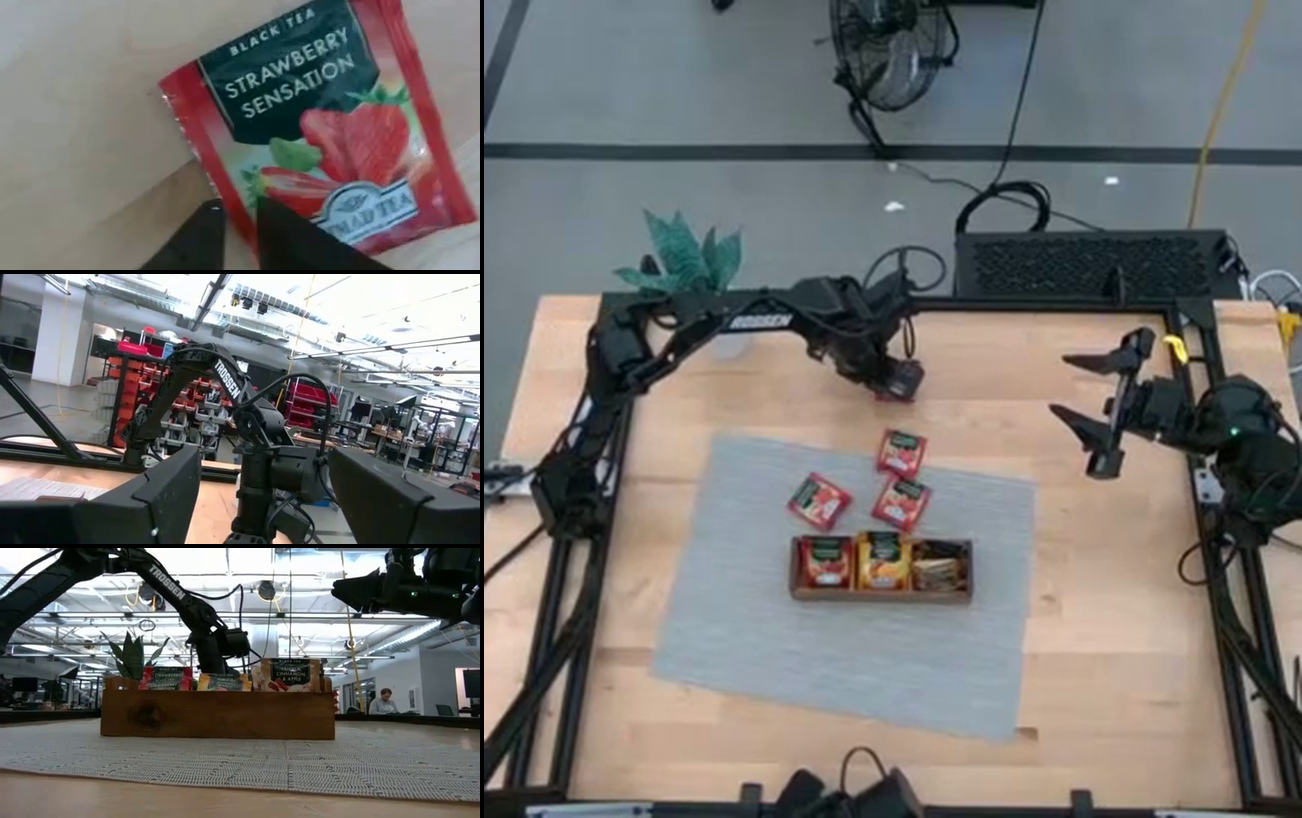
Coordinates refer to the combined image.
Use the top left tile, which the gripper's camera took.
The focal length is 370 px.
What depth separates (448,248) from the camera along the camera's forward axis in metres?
0.10

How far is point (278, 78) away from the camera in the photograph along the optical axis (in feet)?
0.25

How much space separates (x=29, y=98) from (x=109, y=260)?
39mm

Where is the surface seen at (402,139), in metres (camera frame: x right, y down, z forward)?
(0.035, 0.001, 0.084)

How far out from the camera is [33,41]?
0.241 ft

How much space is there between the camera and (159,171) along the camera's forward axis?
0.08 meters

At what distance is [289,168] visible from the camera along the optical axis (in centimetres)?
8.1

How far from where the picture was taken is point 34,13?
7.3cm

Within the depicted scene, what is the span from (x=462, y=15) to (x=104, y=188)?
3.33 inches

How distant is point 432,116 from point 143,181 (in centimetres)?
6.3

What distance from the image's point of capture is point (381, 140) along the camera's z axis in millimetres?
84

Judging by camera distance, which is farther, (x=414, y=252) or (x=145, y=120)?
(x=414, y=252)

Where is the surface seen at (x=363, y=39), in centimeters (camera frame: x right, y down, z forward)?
(2.4, -1.9, 7.8)

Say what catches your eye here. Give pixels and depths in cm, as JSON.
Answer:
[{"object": "red strawberry tea sachet", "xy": [324, 120], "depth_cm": 8.0}]

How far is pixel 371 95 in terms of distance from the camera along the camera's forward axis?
0.265 ft

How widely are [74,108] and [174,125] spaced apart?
20 mm
